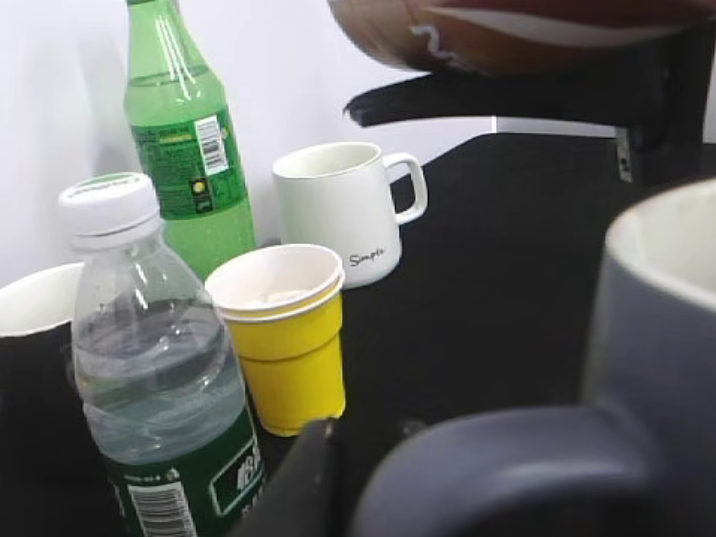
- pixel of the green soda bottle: (184, 114)
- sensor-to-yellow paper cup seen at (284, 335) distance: 0.35 meters
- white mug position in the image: (340, 211)
